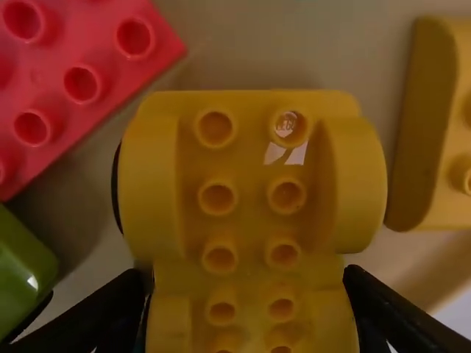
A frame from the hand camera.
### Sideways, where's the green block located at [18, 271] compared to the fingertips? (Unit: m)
left: 0.055

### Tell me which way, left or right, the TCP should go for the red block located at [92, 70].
left

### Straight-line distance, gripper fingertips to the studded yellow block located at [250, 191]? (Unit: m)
0.044

